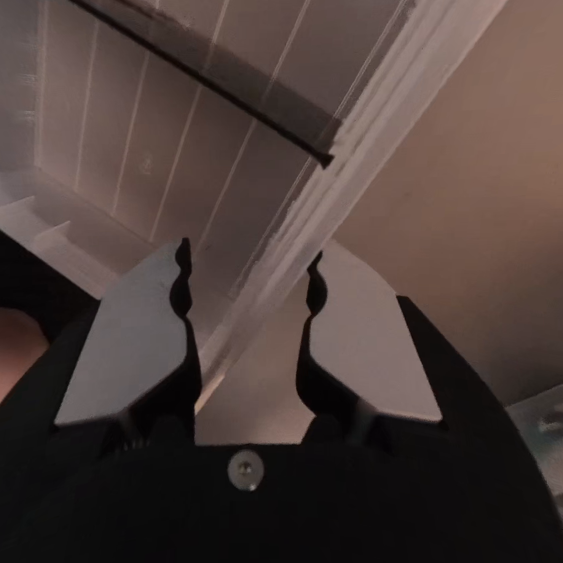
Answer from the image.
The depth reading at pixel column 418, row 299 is 0.176 m.
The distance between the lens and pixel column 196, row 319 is 0.235 m.
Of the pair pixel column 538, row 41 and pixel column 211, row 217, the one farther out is pixel column 211, row 217.
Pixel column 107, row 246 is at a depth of 0.199 m.
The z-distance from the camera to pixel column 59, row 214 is 0.195 m.
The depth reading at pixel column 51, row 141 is 0.191 m.
